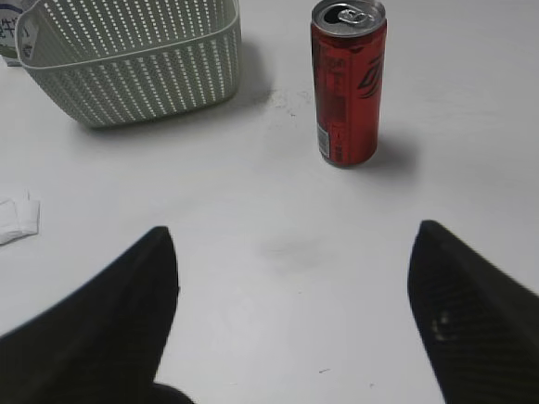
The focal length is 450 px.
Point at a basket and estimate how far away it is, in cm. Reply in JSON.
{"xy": [143, 24], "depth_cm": 52.3}
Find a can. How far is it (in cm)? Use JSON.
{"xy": [349, 23], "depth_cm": 30.6}
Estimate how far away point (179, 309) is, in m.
0.330
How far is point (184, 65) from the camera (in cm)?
40.1
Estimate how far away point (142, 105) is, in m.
0.432
